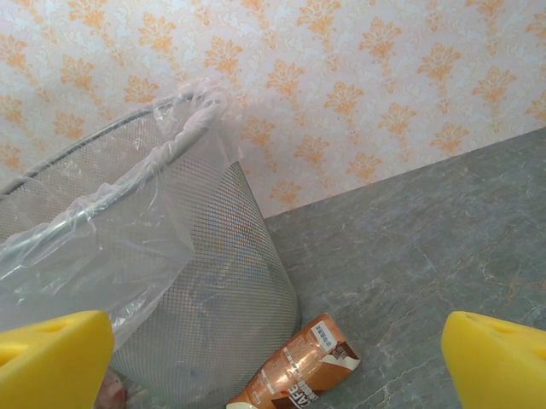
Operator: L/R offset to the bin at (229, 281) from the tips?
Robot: 1.6 in to the left
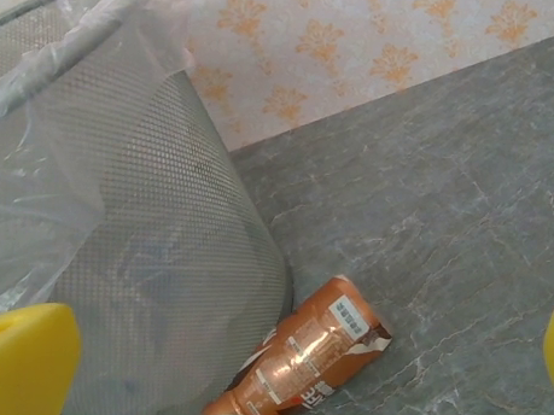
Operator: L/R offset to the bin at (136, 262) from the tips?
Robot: 3.6 in to the left
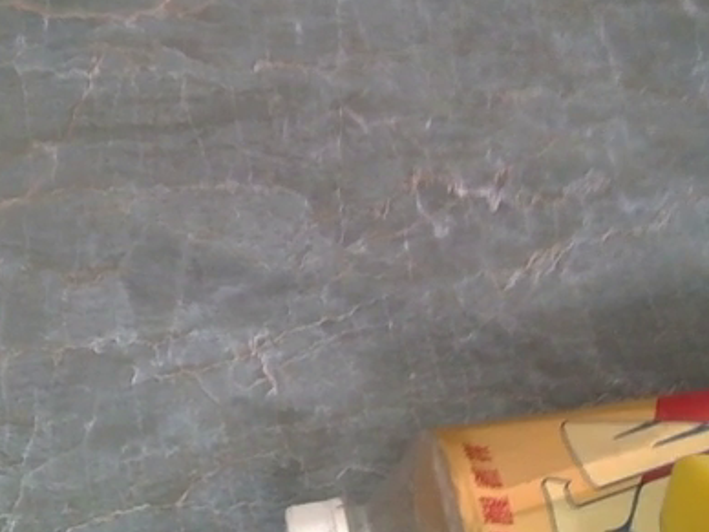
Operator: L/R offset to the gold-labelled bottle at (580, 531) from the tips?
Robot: 2.8 in to the right
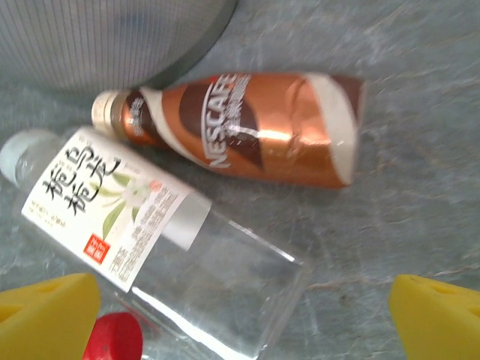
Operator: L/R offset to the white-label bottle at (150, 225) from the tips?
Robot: 1.8 in to the left
